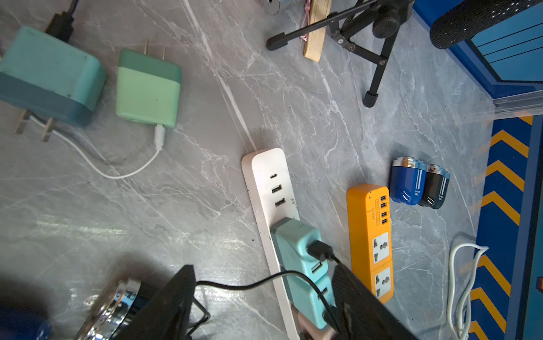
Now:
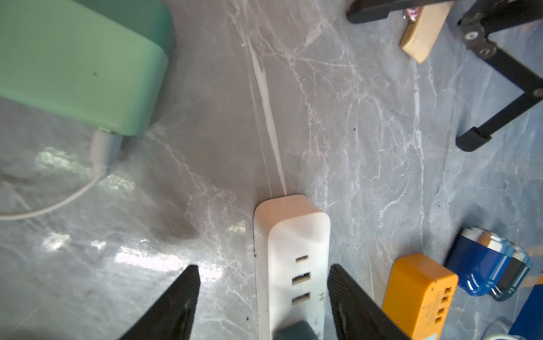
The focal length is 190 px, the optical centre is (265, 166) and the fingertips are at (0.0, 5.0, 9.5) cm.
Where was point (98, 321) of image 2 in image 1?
[164, 244]
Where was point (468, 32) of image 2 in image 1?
[338, 40]
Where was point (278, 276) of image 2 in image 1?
[263, 189]
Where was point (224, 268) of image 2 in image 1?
[230, 205]
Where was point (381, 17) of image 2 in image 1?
[285, 44]
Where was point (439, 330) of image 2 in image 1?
[389, 230]
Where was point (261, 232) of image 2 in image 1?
[246, 167]
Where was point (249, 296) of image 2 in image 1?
[250, 223]
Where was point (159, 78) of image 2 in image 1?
[179, 98]
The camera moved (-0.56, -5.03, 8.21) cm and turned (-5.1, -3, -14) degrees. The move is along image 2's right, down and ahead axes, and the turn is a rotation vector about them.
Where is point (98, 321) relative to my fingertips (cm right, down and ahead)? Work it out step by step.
Same point in image 1: (164, 244)
Lens distortion: small
With the camera's turn undone = (164, 244) rotated by (5.1, 3, 14) degrees = (166, 199)
Shift in y = 199 − 321 = -122 px
Pixels from centre = 199 − 166 = 33 px
Depth = (focal length × move down − pixels from centre × move ahead) ÷ shift = (190 × (-5.03) − 33 × 8.21) ÷ (-122) = (-955.7 − 270.93) ÷ (-122) = -1226.63 ÷ (-122) = 10.1 cm
Right of the camera ≈ -8.9 cm
Down from the camera ≈ 7.7 cm
From the fingertips = (right, down, depth) − fingertips = (-8.9, 7.7, 10.1) − (0.0, 5.0, 9.5) = (-8.9, 2.7, 0.6) cm
Between the fingers? no
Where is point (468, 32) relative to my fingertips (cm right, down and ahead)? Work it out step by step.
Same point in image 1: (338, 40)
Lens distortion: small
With the camera's turn undone = (338, 40) rotated by (5.1, 3, 14) degrees = (388, 36)
Shift in x = 388 − 468 = -80 px
Pixels from centre = 388 − 265 = 123 px
Depth = (focal length × move right − pixels from centre × move ahead) ÷ shift = (190 × (-0.56) − 123 × 8.21) ÷ (-80) = (-106.4 − 1009.83) ÷ (-80) = -1116.23 ÷ (-80) = 14.0 cm
Right of the camera ≈ 15.0 cm
Down from the camera ≈ -9.2 cm
From the fingertips = (right, down, depth) − fingertips = (15.0, -9.2, 14.0) − (0.0, 5.0, 9.5) = (15.0, -14.2, 4.5) cm
Between the fingers? no
